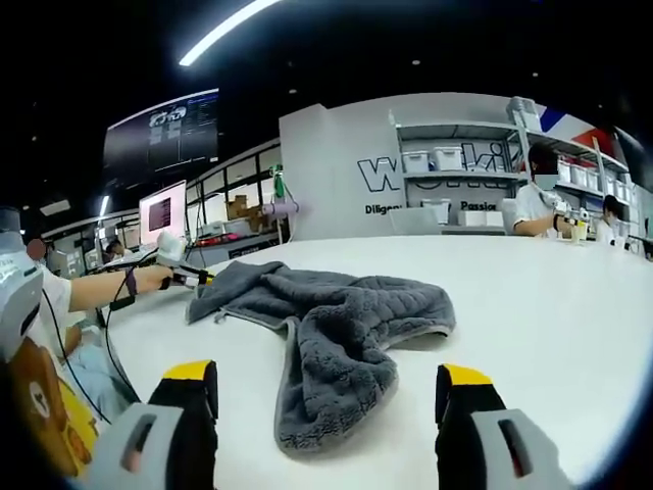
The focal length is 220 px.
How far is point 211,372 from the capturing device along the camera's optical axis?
85mm

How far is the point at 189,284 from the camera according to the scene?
0.439 m

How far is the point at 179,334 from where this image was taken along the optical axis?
28.5 cm

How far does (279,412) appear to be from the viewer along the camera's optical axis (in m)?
0.139

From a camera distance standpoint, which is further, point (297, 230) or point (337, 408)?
point (297, 230)

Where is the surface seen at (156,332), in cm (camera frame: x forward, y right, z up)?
(28.7, -31.3, -12.5)

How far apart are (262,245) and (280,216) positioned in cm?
47.5

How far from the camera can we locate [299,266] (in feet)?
2.215

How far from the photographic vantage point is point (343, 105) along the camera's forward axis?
2.518 metres

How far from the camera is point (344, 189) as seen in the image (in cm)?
282.5

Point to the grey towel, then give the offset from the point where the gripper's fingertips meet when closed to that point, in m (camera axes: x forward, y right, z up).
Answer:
(327, 327), offset (0.076, -0.013, -0.007)

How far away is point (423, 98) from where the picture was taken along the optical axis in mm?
2066

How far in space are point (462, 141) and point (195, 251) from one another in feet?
12.241

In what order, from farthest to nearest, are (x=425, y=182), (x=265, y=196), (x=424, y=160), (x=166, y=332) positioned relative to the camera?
(x=265, y=196), (x=425, y=182), (x=424, y=160), (x=166, y=332)

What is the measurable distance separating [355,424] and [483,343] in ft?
0.598

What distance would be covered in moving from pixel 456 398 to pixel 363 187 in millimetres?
2907

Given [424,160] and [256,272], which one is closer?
[256,272]

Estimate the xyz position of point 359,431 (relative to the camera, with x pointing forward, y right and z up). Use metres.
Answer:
(0.123, 0.023, -0.124)

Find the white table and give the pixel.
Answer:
(551, 306)
